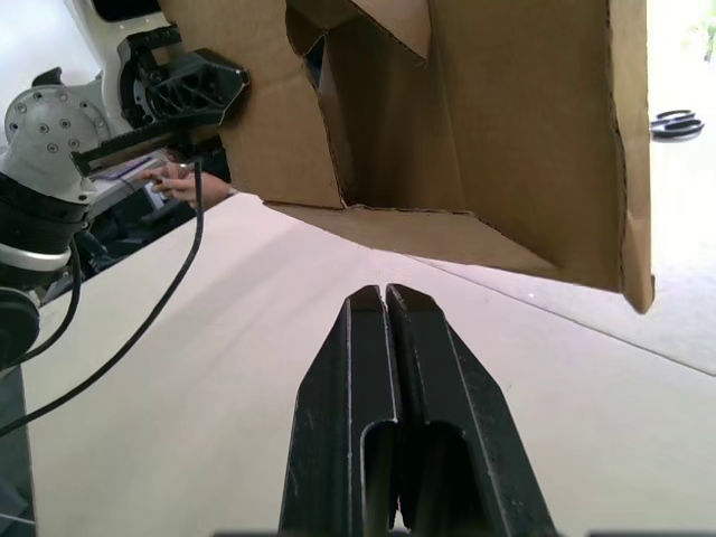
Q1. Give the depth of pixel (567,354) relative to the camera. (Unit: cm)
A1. 26.1 centimetres from the camera.

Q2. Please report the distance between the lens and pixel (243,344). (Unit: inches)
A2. It's about 15.5 inches away.

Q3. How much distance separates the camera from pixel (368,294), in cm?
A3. About 8.6 centimetres.

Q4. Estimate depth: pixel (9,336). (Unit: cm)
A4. Around 25.9 centimetres.

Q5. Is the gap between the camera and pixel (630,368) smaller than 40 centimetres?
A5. Yes

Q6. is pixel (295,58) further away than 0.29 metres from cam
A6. No

